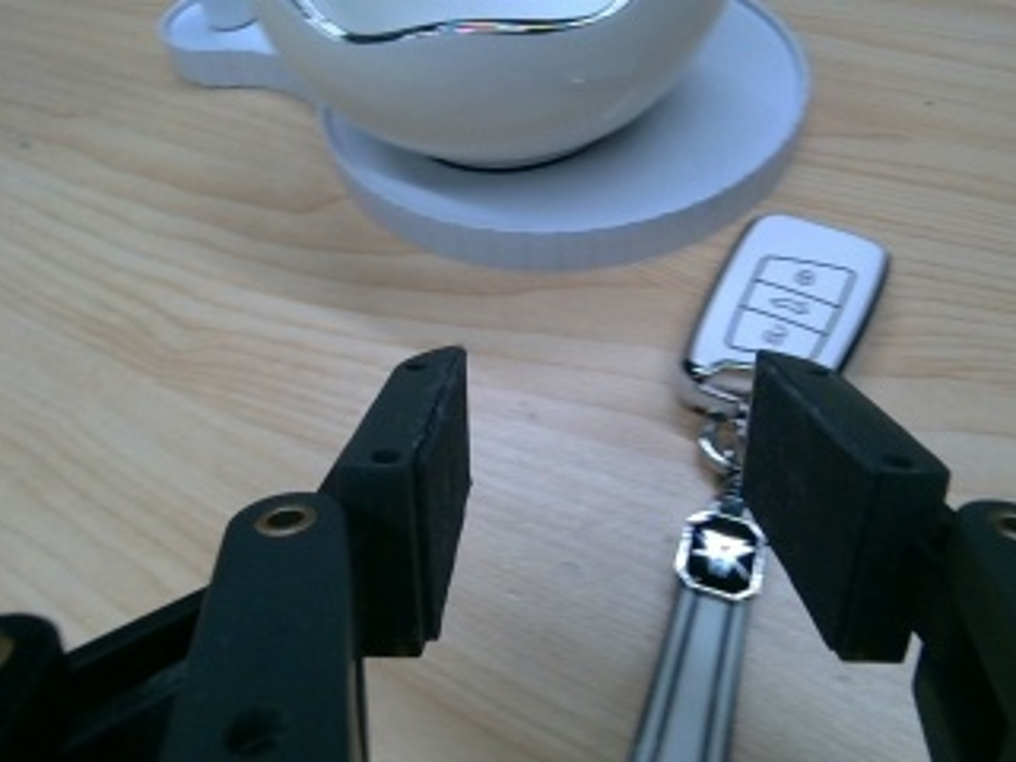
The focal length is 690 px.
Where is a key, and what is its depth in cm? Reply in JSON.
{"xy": [801, 277], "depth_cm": 17.5}
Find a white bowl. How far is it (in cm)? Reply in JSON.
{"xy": [490, 84], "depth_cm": 16.0}
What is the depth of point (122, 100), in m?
0.276
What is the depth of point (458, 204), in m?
0.205
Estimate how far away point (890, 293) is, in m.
0.193
